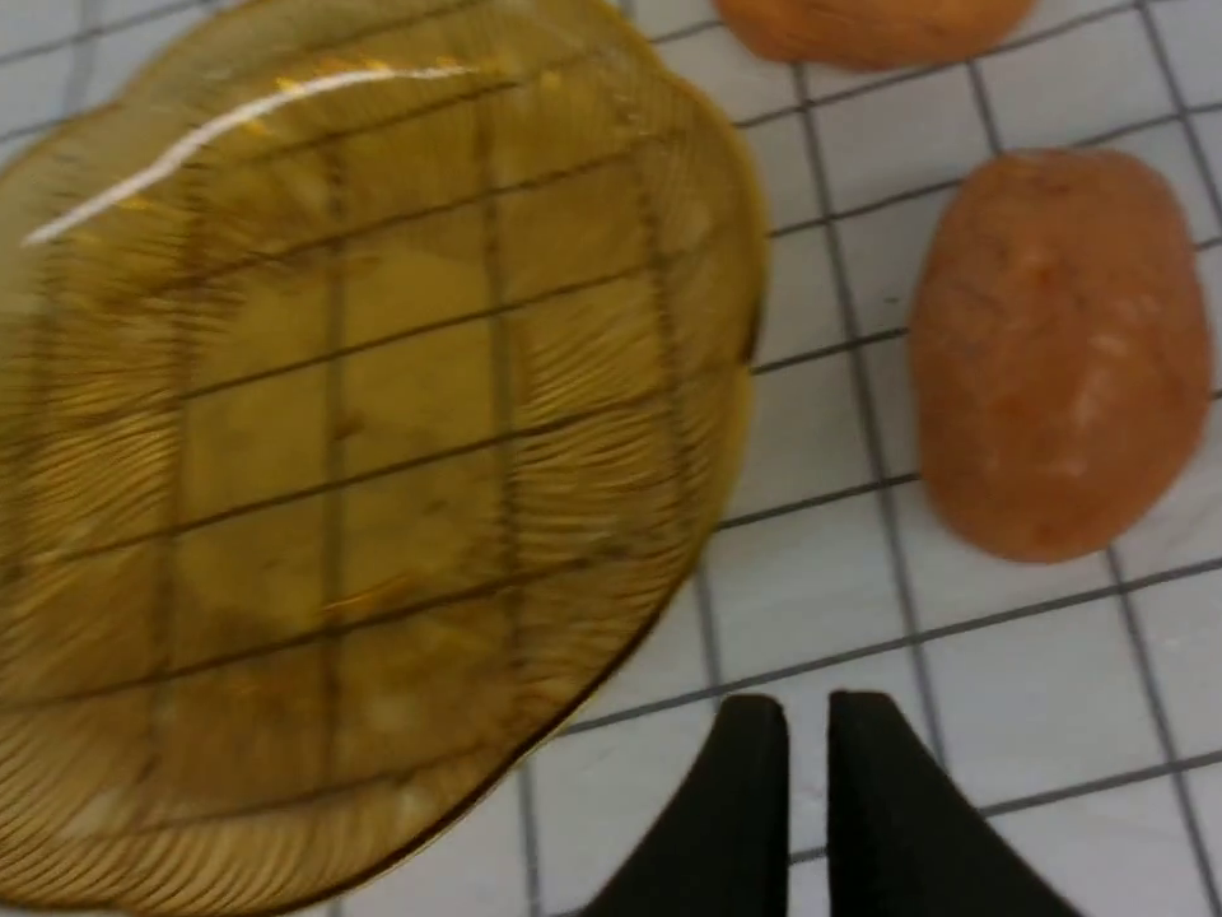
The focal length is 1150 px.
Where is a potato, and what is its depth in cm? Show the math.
Pixel: (1060, 333)
Edges: (1041, 153), (1080, 554)
Span in pixels = √((1080 − 1041)² + (554 − 153)²) = 403 px
True span ≈ 8.7 cm
Depth = focal length × true span ÷ span in pixels = 1150 × 8.7 ÷ 403 = 24.8 cm
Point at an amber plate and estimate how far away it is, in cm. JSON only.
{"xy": [341, 297], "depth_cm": 33.7}
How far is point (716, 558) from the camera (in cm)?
28.6
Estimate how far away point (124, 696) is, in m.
0.299
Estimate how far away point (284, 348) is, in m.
0.334
